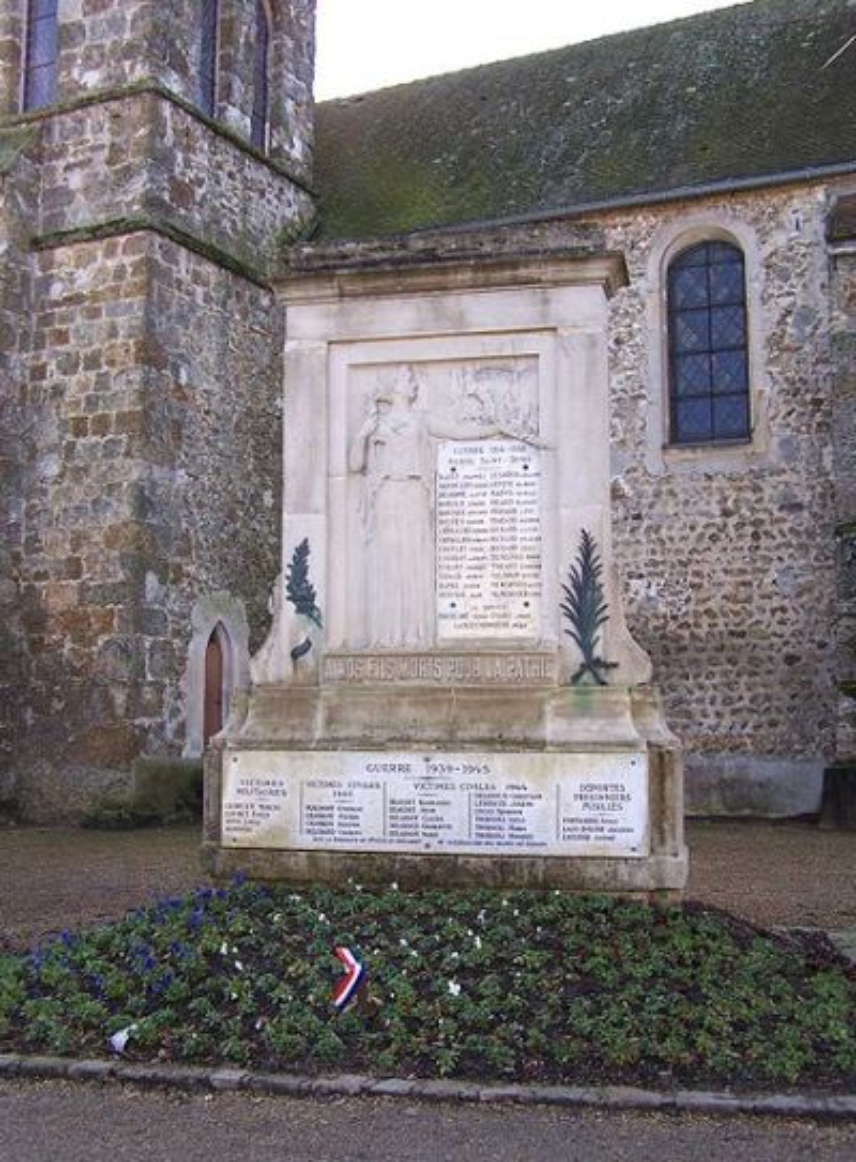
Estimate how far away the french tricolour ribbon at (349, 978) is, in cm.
504.3
